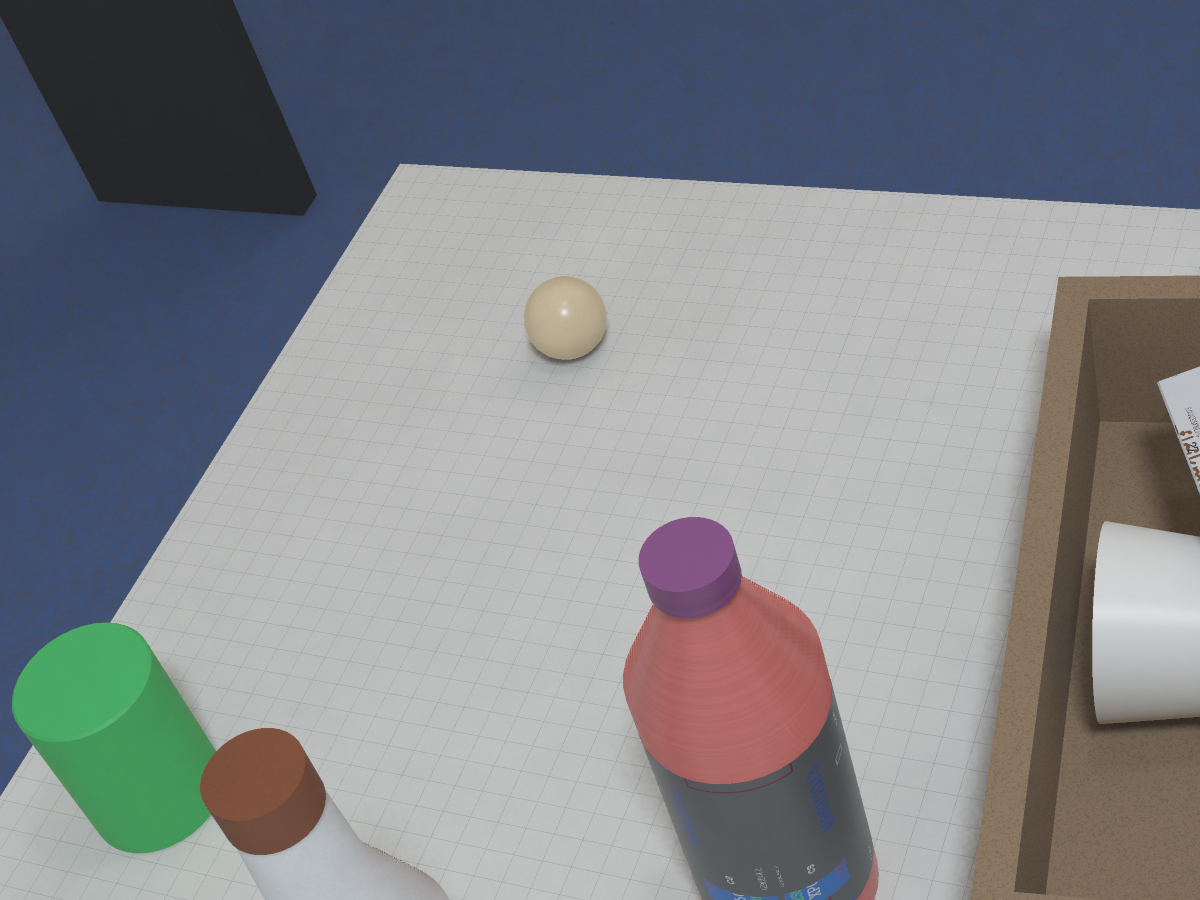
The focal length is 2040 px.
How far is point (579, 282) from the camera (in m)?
0.963
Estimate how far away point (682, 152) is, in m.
2.214
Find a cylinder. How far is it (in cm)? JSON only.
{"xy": [116, 735], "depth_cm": 78.5}
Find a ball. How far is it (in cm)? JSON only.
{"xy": [565, 317], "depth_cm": 95.3}
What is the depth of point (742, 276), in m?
0.993
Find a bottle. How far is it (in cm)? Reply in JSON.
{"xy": [743, 728], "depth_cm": 63.9}
